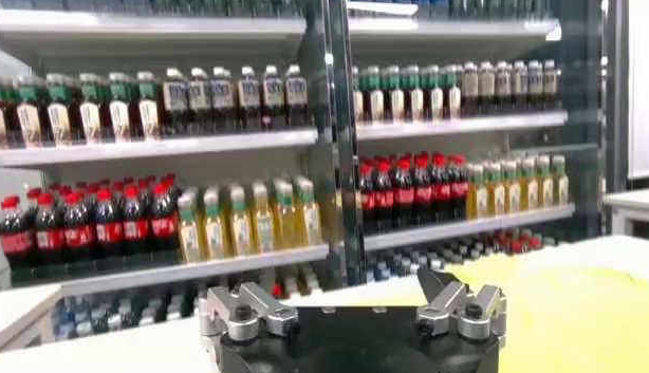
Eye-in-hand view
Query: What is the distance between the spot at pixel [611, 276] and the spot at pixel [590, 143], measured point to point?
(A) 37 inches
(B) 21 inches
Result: A
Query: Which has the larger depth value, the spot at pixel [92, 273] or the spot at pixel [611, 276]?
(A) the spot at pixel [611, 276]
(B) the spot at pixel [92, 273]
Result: B
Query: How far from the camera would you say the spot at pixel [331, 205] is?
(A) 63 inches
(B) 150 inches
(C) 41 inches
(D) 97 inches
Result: C
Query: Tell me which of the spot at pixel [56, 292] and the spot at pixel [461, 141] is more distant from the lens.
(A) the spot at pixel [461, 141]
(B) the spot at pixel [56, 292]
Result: A
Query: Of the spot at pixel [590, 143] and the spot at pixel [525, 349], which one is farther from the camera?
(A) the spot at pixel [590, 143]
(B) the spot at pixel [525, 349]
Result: A
